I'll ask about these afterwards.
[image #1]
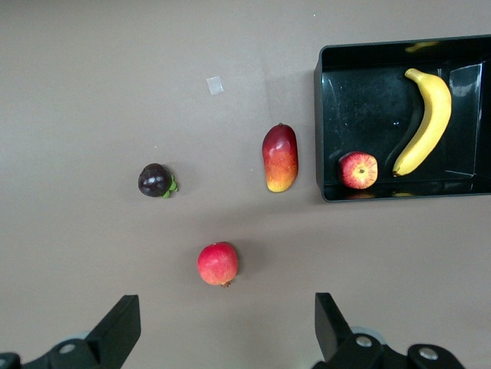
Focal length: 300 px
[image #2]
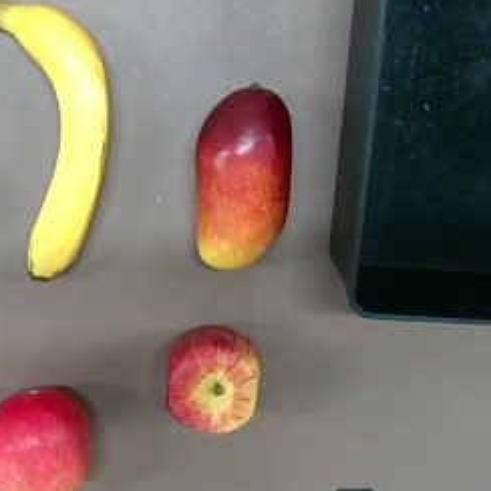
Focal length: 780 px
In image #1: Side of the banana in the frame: right.
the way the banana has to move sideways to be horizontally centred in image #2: right.
